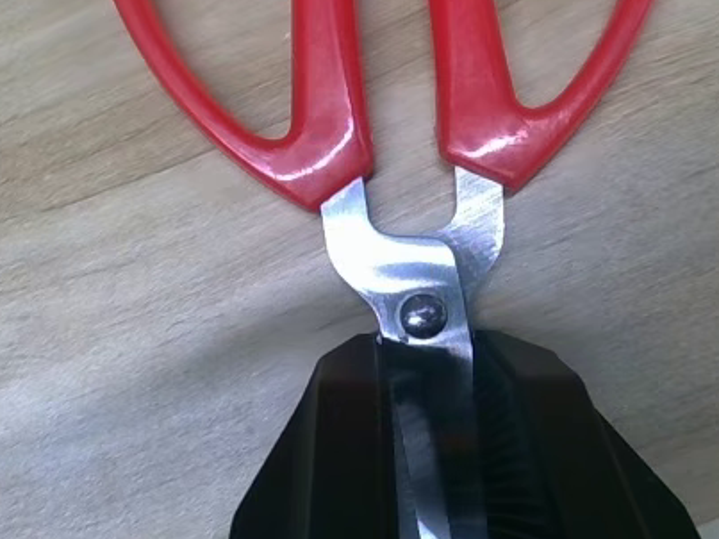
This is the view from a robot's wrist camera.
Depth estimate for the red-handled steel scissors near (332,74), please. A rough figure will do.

4in

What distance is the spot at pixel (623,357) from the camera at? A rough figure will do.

4in

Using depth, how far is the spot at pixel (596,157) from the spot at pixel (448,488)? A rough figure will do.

2in

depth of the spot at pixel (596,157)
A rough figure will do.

4in

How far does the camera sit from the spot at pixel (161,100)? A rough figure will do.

4in

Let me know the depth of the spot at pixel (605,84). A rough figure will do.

4in

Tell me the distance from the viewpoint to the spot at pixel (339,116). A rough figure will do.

4in

